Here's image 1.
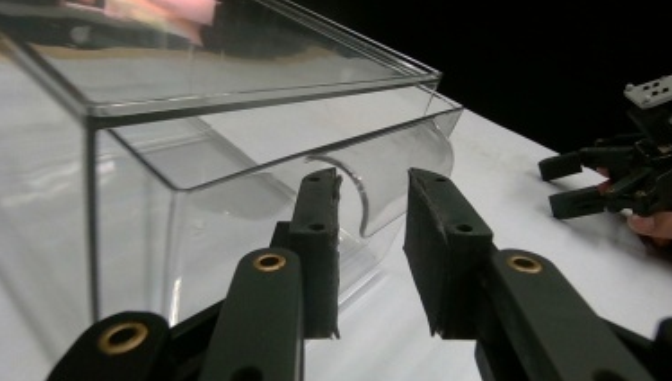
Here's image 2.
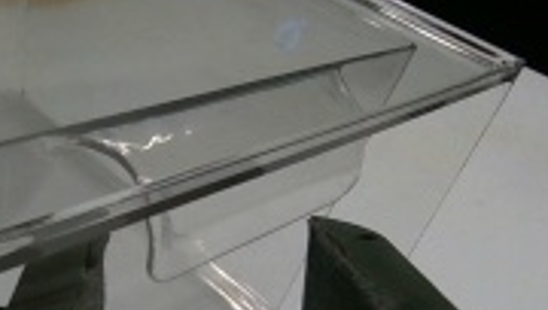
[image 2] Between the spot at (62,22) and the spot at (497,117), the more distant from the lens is the spot at (497,117).
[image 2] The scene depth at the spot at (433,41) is 17.2 centimeters.
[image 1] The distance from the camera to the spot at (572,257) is 31.1 centimeters.
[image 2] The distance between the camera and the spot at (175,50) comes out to 22.9 centimeters.
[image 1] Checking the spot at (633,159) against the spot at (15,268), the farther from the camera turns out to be the spot at (633,159).
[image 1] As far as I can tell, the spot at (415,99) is 18.0 centimeters from the camera.
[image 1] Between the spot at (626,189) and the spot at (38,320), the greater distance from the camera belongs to the spot at (626,189).
